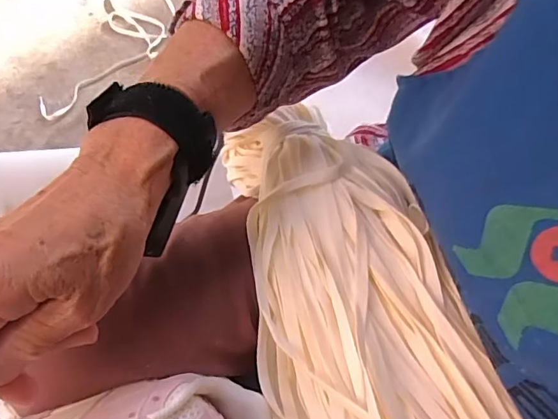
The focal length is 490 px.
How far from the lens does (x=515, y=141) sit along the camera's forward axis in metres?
0.24

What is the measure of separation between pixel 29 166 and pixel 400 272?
66.4 cm

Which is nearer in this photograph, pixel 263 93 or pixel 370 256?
pixel 263 93

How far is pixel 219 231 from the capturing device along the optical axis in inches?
13.45

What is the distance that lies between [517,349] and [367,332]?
0.254 feet

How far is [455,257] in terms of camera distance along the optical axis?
0.27 m

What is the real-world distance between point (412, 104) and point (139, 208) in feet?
0.67

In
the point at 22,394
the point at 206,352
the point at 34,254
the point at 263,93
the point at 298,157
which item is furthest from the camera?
the point at 298,157

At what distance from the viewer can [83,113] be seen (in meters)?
0.88

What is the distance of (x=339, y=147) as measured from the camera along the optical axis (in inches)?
13.73

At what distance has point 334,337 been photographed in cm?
28.9

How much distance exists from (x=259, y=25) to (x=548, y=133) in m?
0.14

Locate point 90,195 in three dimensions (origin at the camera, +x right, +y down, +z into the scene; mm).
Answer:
(-81, -5, 204)

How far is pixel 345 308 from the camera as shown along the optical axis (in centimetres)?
29.3

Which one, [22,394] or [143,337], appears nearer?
[22,394]

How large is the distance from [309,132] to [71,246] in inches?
8.33

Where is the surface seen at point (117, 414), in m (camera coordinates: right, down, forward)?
(-0.089, 0.112, 0.250)

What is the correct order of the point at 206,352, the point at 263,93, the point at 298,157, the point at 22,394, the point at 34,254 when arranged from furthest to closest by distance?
the point at 298,157 > the point at 206,352 > the point at 263,93 > the point at 22,394 > the point at 34,254

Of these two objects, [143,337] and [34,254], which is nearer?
[34,254]

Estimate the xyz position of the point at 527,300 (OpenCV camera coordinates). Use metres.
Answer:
(0.117, 0.045, 0.243)

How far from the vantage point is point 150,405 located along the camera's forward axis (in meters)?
0.25

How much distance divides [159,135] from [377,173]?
168 millimetres

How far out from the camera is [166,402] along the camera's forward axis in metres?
0.26
